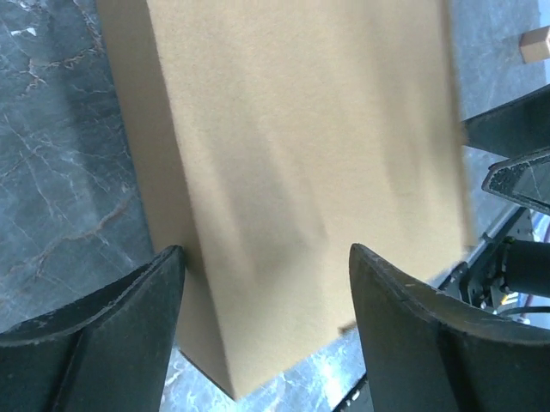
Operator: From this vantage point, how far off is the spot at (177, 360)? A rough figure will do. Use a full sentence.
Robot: The spot at (177, 360) appears at a camera distance of 20 cm.
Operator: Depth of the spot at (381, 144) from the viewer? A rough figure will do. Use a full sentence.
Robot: The spot at (381, 144) lies at roughly 19 cm from the camera.
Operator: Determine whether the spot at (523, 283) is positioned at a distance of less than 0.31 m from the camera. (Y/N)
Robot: N
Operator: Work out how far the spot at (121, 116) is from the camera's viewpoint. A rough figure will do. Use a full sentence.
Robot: Along the camera's viewing axis, the spot at (121, 116) is 17 cm out.
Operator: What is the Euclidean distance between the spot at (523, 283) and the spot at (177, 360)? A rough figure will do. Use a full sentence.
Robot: The distance from the spot at (523, 283) to the spot at (177, 360) is 40 cm.
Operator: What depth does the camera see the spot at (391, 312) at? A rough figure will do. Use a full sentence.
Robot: The range from the camera to the spot at (391, 312) is 10 cm.
